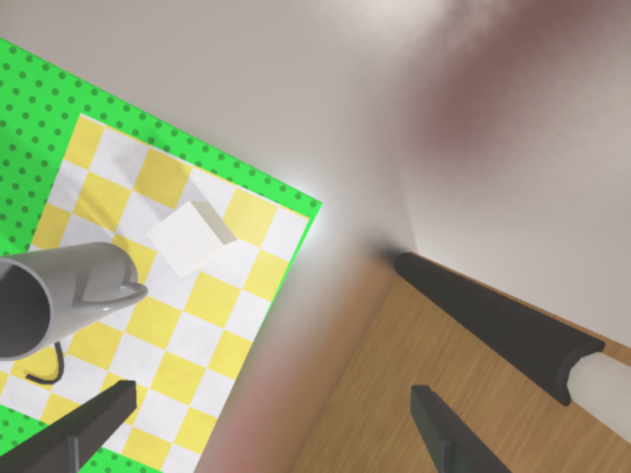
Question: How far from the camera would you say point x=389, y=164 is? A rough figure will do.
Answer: around 1001 mm

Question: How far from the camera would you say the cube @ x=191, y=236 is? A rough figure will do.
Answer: around 289 mm

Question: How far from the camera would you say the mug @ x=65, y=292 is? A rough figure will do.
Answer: around 247 mm

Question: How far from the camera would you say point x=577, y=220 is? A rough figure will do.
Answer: around 1017 mm

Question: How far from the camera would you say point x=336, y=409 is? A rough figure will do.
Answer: around 976 mm

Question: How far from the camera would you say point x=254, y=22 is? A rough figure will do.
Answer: around 962 mm

